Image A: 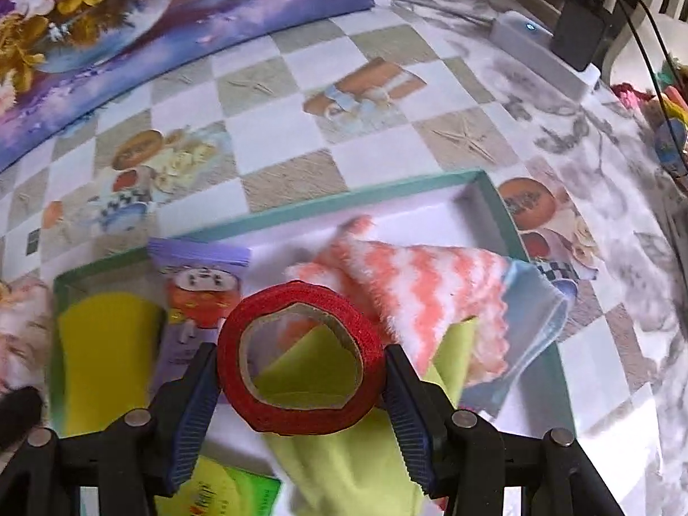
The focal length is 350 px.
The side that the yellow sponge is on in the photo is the left.
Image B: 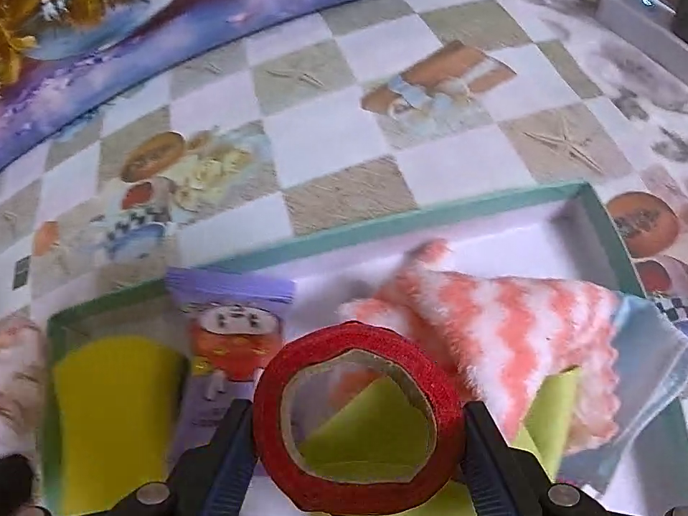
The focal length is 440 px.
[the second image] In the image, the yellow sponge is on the left.
